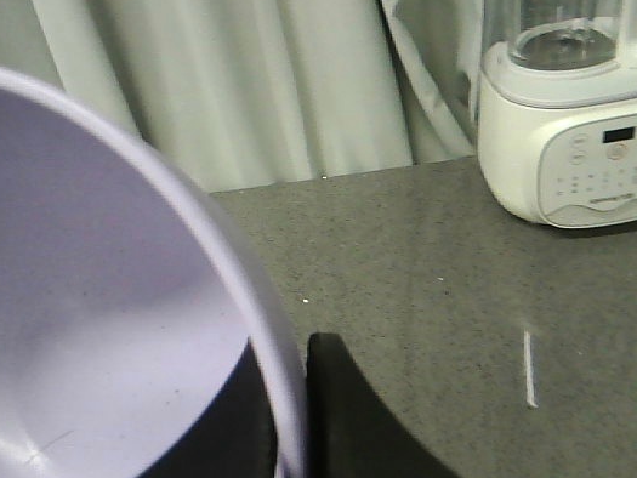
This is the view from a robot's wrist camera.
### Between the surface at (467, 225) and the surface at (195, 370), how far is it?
61.8 cm

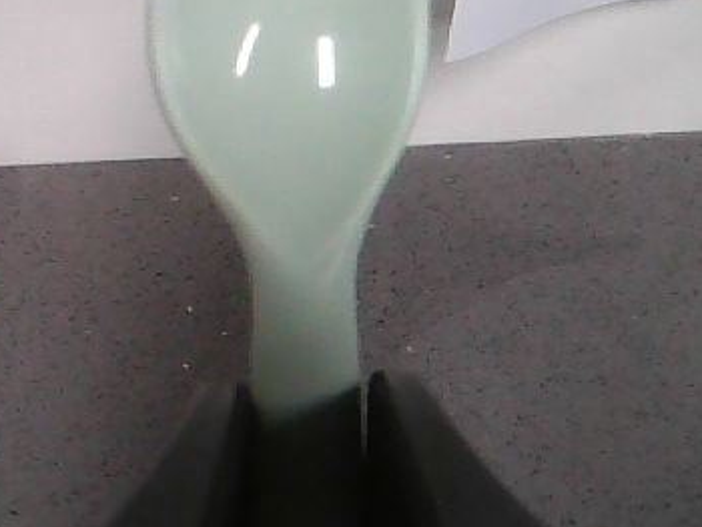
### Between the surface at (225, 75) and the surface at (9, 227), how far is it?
46.4 cm

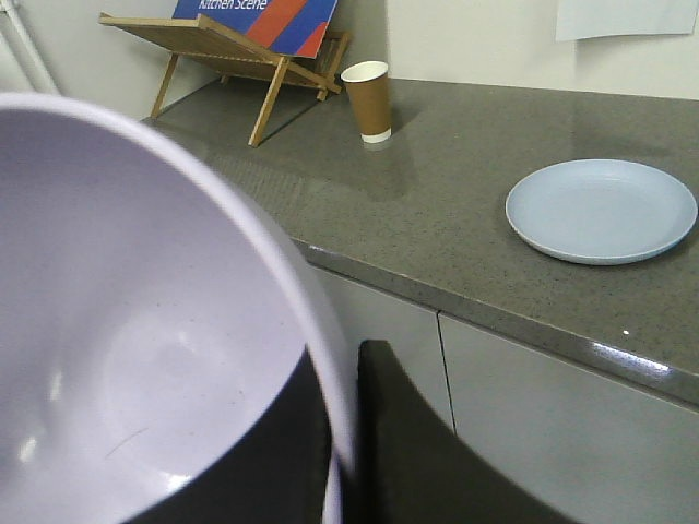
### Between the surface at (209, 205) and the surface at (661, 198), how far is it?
73.9 cm

